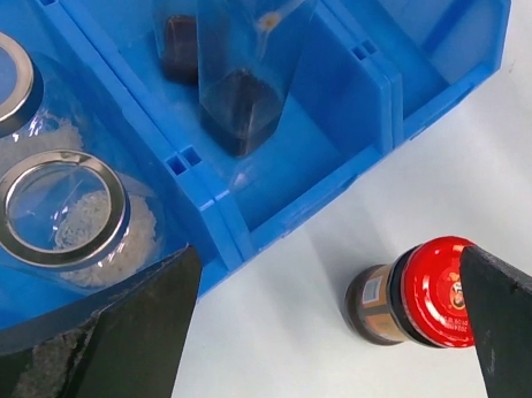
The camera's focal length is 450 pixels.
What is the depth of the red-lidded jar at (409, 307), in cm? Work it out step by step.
Actual size ≈ 5.4 cm
Edge pixels: (409, 251), (410, 340)
Size in the image = √((410 - 409)² + (340 - 251)²) = 89 px
Distance from the camera = focal length × actual size / size in the image = 450 × 5.4 / 89 = 27.3 cm
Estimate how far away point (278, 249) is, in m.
0.380
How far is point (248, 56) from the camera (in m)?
0.259
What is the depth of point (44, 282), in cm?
32.4
